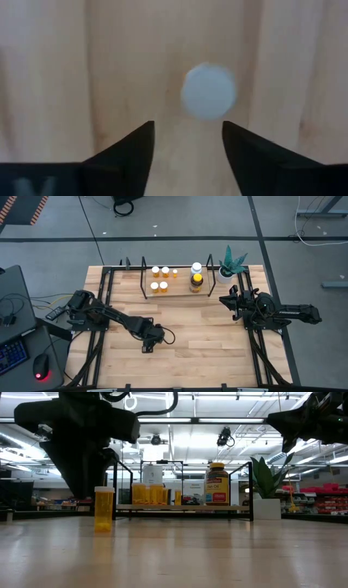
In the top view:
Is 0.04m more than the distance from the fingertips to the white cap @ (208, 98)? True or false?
true
